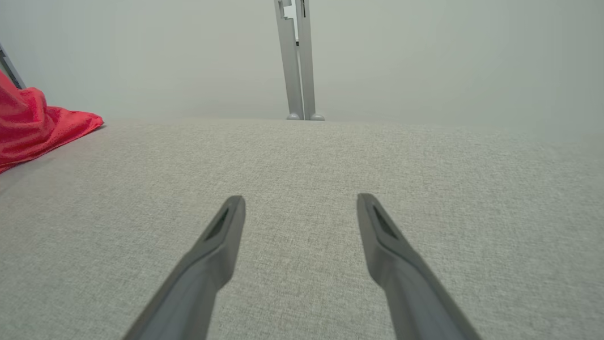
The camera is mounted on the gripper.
Operator: Tell me the distance from the camera to the surface at column 432, row 66.
Robot: 0.635 metres
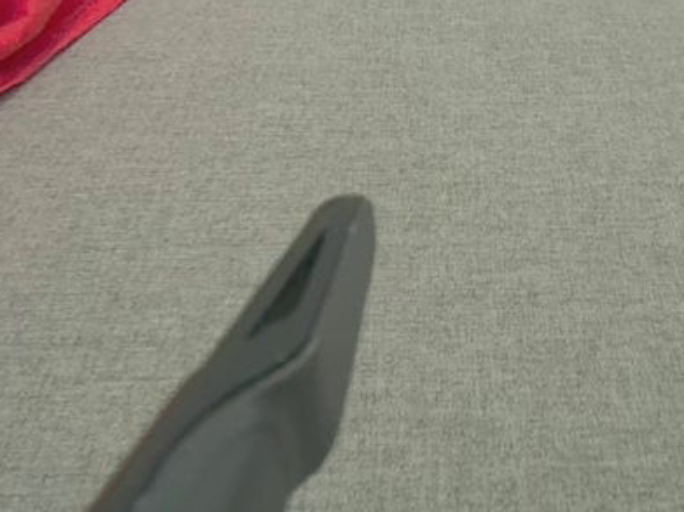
Operator: Tell me the distance from the camera to the surface at column 34, row 352.
Robot: 0.232 metres
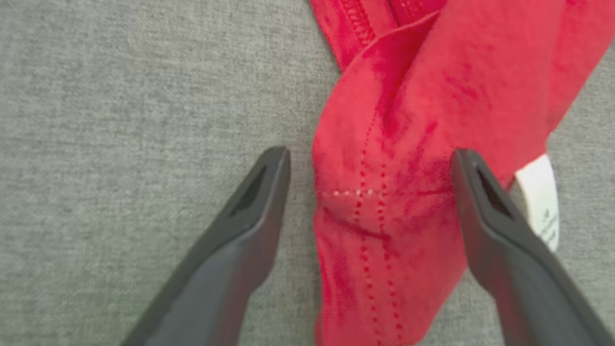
Operator: Tell me the distance from the camera to the surface at column 63, row 112.
Robot: 0.110 metres
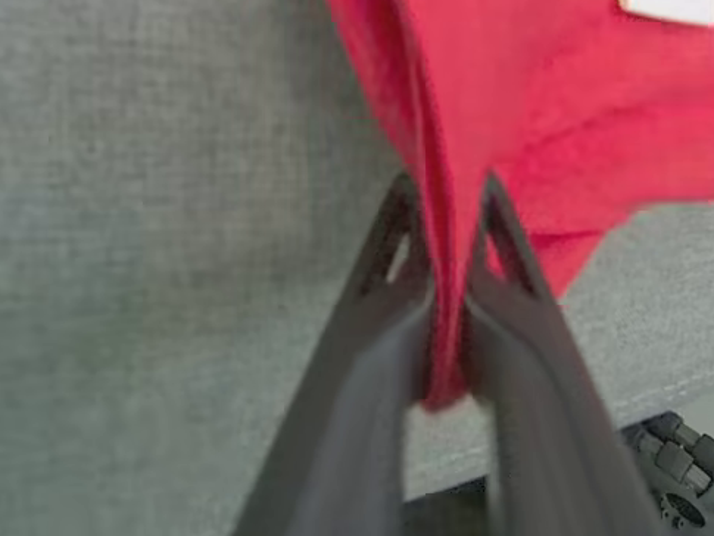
Operator: Tell me the distance from the camera to the surface at column 686, row 281.
Robot: 0.174 metres
